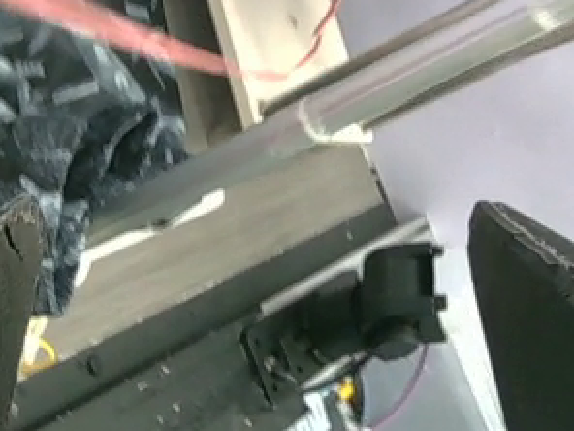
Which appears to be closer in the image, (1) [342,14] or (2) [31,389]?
(2) [31,389]

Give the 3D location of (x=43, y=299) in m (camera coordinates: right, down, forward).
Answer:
(-0.130, 0.044, 0.415)

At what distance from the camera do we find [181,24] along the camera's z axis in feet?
2.378

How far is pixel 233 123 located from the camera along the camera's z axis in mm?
743

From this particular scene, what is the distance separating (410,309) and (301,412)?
0.483 feet

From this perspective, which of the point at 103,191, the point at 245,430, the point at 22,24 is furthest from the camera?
the point at 245,430

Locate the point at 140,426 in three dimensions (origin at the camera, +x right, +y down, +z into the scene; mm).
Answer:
(-104, 148, 562)

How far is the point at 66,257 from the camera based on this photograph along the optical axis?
0.448m

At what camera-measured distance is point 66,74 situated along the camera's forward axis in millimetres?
592

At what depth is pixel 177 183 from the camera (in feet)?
1.396

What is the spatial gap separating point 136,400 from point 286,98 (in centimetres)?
27.2

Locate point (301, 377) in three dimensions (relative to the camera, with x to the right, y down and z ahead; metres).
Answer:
(0.013, 0.143, 0.703)

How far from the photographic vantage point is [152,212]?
1.458 feet

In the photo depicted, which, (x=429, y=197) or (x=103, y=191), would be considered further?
(x=429, y=197)

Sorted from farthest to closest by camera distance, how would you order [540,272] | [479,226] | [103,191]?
[103,191]
[479,226]
[540,272]

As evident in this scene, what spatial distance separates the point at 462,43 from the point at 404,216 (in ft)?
2.204

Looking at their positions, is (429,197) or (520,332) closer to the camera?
(520,332)

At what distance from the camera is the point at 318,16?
2.651ft

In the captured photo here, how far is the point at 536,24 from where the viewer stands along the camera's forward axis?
0.298 metres

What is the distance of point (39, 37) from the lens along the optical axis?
57.7 cm

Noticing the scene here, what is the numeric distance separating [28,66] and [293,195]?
0.318 metres

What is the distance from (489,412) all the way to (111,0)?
656 mm

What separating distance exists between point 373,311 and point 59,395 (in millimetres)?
256
